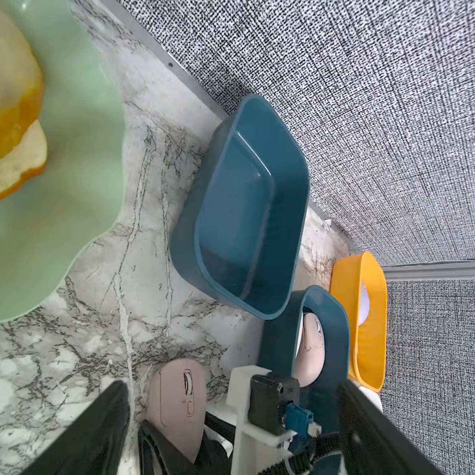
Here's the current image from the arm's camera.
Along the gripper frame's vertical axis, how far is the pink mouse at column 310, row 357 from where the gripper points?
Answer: Down: 237 millimetres.
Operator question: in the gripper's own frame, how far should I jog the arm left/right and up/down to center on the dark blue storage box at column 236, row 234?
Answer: Right: 14 millimetres, down: 68 millimetres.
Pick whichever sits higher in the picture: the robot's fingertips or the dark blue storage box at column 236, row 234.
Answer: The dark blue storage box at column 236, row 234.
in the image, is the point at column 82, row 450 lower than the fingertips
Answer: Yes.
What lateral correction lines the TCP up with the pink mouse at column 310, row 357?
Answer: Right: 126 millimetres.
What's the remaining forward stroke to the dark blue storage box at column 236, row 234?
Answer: 266 millimetres.
